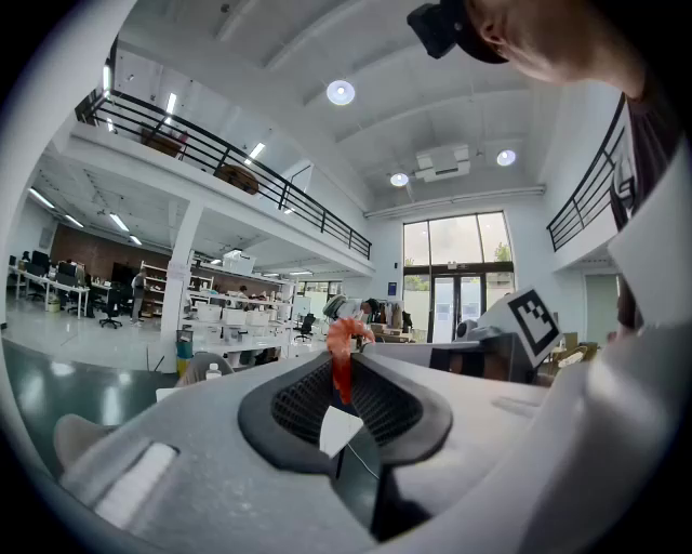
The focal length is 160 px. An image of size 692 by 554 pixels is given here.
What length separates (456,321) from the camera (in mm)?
4215

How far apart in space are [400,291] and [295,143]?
16.765ft

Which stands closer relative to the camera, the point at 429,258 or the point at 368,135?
the point at 368,135

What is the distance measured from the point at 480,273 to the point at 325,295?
18.602 feet

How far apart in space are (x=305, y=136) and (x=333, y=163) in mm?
1118

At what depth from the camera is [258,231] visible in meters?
2.565

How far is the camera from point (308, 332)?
6.099 metres

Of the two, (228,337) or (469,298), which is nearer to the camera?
(228,337)

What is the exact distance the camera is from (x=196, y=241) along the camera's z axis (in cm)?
363.7

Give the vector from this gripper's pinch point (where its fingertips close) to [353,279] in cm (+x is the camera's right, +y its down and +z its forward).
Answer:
(41.1, 16.5, 600.4)

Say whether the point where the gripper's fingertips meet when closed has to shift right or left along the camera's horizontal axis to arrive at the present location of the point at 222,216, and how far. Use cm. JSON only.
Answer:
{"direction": "left", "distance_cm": 182.9}

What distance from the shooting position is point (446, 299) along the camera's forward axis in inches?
177.97

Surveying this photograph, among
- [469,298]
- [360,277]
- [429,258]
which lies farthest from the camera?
[360,277]

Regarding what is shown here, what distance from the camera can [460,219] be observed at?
4644mm

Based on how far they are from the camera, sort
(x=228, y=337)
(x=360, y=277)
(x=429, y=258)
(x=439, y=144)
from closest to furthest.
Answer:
1. (x=228, y=337)
2. (x=439, y=144)
3. (x=429, y=258)
4. (x=360, y=277)

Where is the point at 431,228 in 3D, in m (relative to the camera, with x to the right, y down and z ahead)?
(3.099, -1.553, 5.103)

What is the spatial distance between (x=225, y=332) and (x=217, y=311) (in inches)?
23.60

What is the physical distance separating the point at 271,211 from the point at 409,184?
4.225 meters

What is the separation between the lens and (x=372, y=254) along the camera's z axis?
5.893 m

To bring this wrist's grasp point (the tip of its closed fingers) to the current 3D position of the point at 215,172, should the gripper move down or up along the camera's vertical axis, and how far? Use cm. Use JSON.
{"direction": "up", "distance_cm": 164.2}

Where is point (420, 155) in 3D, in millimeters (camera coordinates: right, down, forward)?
(2058, -3127, 3503)

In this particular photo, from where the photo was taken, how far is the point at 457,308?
4.273m

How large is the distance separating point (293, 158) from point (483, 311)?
7271 millimetres

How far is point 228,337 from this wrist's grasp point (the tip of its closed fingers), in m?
3.002

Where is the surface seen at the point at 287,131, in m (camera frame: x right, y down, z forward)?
(-1.259, -3.286, 2.951)

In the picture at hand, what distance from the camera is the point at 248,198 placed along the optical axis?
2.212 metres

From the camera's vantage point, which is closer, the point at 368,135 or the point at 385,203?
the point at 368,135
